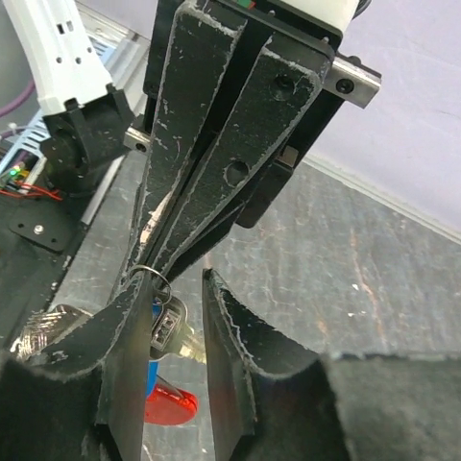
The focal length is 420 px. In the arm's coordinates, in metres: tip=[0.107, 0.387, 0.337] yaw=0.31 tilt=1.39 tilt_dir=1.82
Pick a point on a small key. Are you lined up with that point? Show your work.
Small key: at (176, 340)
Spot straight below the gripper: (68, 391)
Error right in the picture ≈ 0.006 m
Error up in the picture ≈ -0.019 m (measured parallel to the ground, though from here the point appears above the landing spot)
Picture right, in the arm's axes = (cos(yaw), sin(yaw)) = (cos(0.31), sin(0.31)) = (0.952, 0.305)
Picture up, in the arm's axes = (-sin(yaw), cos(yaw)) = (-0.305, 0.952)
Move = error right × picture right + error up × picture up = 0.006 × (0.952, 0.305) + (-0.019) × (-0.305, 0.952) = (0.012, -0.016) m
New position = tip + move = (0.107, 0.387) + (0.012, -0.016) = (0.119, 0.371) m
Distance to move = √(0.012² + (-0.016)²) = 0.02000 m
Lined up (within 0.02 m)? 0.02000 ≥ 0.02, so no
